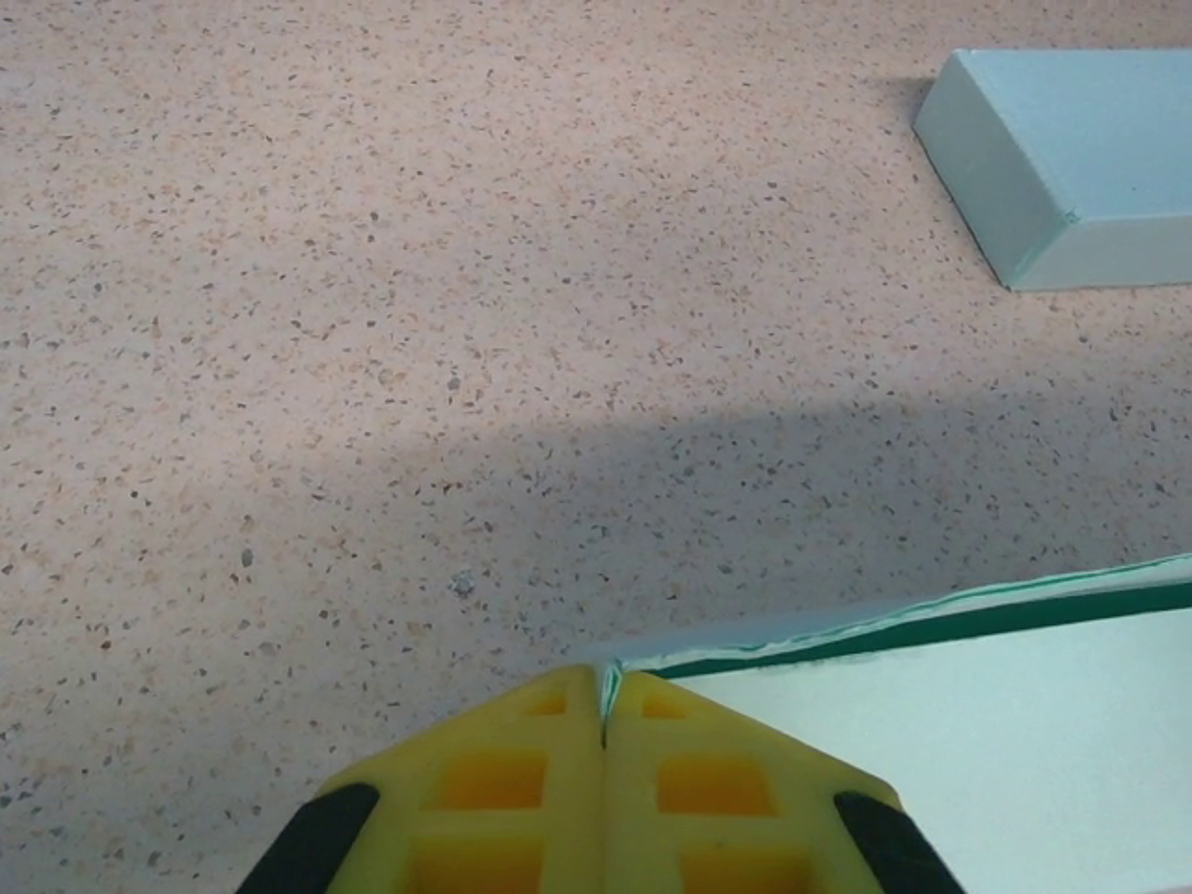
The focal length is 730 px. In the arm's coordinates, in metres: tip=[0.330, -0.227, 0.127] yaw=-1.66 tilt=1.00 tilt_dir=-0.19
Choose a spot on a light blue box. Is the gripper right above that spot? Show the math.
Light blue box: pixel (1056, 148)
Spot straight below the gripper: (538, 789)
Gap right in the image ≈ 0.193 m
Gap up in the image ≈ 0.233 m
Image right, in the arm's axes = (cos(yaw), sin(yaw)) = (cos(-1.66), sin(-1.66)) = (-0.089, -0.996)
Image up, in the arm's axes = (-sin(yaw), cos(yaw)) = (0.996, -0.089)
Move = gap right × image right + gap up × image up = 0.193 × (-0.089, -0.996) + 0.233 × (0.996, -0.089) = (0.215, -0.213) m
Goal = tip + move = (0.330, -0.227) + (0.215, -0.213) = (0.545, -0.440) m
Distance to move = √(0.215² + (-0.213)²) = 0.303 m
Lined up (within 0.02 m)? 0.303 ≥ 0.02, so no
